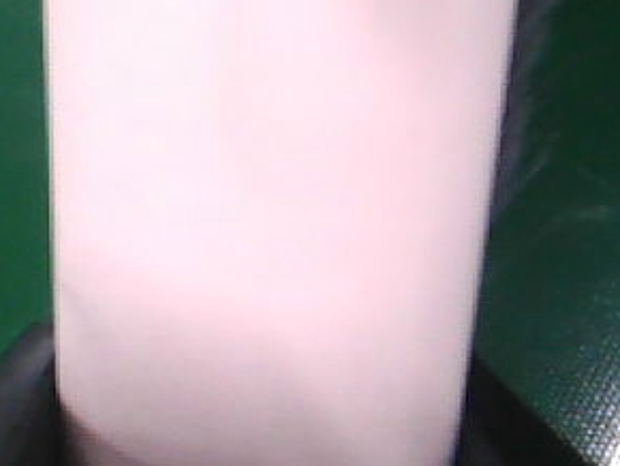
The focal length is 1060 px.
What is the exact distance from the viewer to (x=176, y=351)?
95 mm

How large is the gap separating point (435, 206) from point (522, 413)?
0.02 m

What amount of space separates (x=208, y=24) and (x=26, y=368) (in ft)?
0.14

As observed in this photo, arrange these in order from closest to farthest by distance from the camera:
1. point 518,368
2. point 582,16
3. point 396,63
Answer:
point 396,63 → point 582,16 → point 518,368

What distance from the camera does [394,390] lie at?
0.317ft

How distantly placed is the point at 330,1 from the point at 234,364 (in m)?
0.03

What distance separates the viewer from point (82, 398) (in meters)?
0.10

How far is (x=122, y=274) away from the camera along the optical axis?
3.72 inches

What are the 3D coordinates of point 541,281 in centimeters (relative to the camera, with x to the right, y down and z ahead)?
(3.1, 0.6, 14.7)

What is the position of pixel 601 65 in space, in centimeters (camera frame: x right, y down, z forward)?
(3.5, -2.1, 13.1)

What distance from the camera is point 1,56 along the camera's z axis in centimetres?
14.4

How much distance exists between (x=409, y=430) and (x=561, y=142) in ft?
0.17

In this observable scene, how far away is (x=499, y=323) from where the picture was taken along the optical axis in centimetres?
15.1

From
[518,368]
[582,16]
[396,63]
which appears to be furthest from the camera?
[518,368]

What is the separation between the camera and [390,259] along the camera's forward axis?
9.2cm

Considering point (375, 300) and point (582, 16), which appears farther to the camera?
point (582, 16)

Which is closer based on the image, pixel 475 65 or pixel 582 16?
pixel 475 65

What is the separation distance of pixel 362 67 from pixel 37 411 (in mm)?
43

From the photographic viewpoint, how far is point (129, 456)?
10.2 centimetres

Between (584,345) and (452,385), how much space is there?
2.26 inches

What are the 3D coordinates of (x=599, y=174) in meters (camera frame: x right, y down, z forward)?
(0.037, -0.008, 0.138)

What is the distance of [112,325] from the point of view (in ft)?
0.32

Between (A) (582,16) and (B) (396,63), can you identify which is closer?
(B) (396,63)
